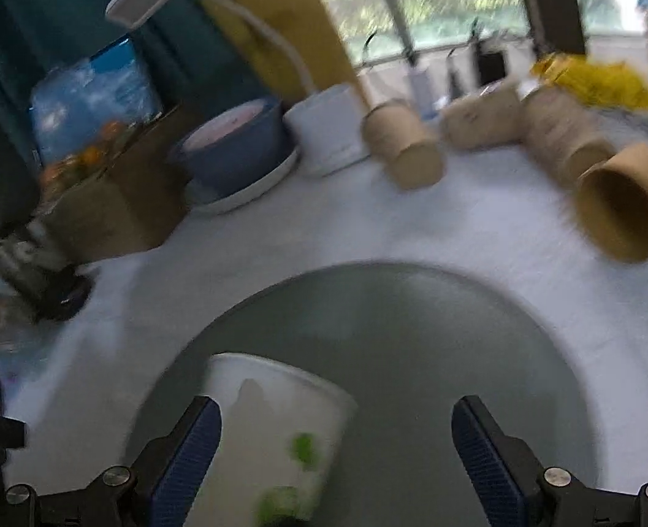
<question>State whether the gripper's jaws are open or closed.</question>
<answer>Open</answer>
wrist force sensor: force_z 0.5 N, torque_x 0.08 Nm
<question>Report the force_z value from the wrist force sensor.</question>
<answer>0.5 N</answer>
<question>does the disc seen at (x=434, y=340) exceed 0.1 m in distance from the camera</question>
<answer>Yes</answer>
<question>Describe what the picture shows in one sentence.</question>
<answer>A two-fingered gripper is over a pale surface with a round grey-green disc and a white container on it, while brown cylindrical pots, a blue pot and a cardboard box sit near a window.</answer>
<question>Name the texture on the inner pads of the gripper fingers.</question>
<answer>Fine ridges</answer>
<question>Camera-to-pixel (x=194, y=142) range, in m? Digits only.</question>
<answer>0.485</answer>
